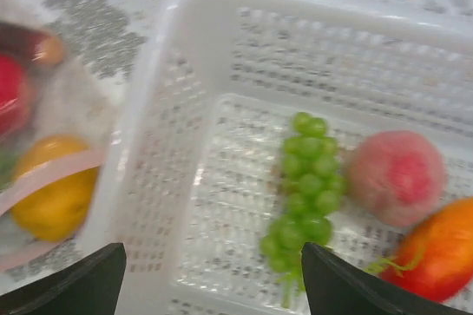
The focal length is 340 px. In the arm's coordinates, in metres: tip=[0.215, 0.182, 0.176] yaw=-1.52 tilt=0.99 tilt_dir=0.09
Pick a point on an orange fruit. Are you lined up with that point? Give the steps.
Orange fruit: at (52, 213)
Where the gripper would land, going straight down: (224, 248)
Offset right in the picture ≈ -0.139 m
Offset up in the picture ≈ 0.027 m
Picture right, in the arm's axes = (cos(yaw), sin(yaw)) = (cos(-1.52), sin(-1.52)) = (0.051, -0.999)
Picture up, in the arm's axes = (-sin(yaw), cos(yaw)) = (0.999, 0.051)
Move = offset right · picture right + offset up · picture up = -0.139 · (0.051, -0.999) + 0.027 · (0.999, 0.051) = (0.020, 0.140) m
Goal = tip + move = (0.215, 0.182) + (0.020, 0.140) = (0.235, 0.322) m
Length of the move = √(0.020² + 0.140²) = 0.141 m
Lined up (within 0.02 m)? 0.141 ≥ 0.02, so no
